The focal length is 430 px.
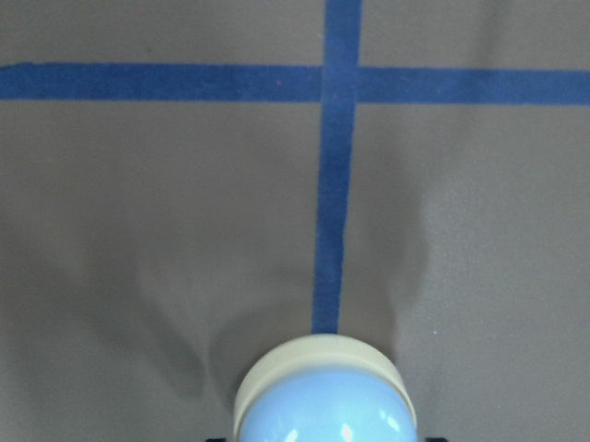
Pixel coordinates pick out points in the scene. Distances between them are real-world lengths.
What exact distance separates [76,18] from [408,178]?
101 mm

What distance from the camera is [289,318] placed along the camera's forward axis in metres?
0.151

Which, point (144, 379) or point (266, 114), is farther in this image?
point (144, 379)

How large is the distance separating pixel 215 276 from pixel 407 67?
0.087 m

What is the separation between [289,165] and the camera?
5.02 inches

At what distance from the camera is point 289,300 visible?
14.7 centimetres

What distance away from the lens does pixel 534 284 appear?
15.0cm

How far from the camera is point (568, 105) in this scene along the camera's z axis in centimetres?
12.4

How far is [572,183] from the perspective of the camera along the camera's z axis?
13.5 centimetres

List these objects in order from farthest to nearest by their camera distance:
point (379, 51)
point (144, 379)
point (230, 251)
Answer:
1. point (144, 379)
2. point (230, 251)
3. point (379, 51)

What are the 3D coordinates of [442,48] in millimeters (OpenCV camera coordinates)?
(40, -47, 116)

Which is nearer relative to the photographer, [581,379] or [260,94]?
[260,94]

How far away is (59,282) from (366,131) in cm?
10.9

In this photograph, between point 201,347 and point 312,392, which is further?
point 201,347

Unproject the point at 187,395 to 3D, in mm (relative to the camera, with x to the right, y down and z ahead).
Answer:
(-41, 66, 163)

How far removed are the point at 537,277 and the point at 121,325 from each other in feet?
0.478

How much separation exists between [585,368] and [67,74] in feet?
0.683

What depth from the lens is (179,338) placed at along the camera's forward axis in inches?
5.97

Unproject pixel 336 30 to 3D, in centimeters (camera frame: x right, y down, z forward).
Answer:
(1.1, -5.1, 11.3)

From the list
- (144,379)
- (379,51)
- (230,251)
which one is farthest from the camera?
(144,379)

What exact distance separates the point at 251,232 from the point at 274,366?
47 millimetres

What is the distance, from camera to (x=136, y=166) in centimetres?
12.5

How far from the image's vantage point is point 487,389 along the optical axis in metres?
0.169
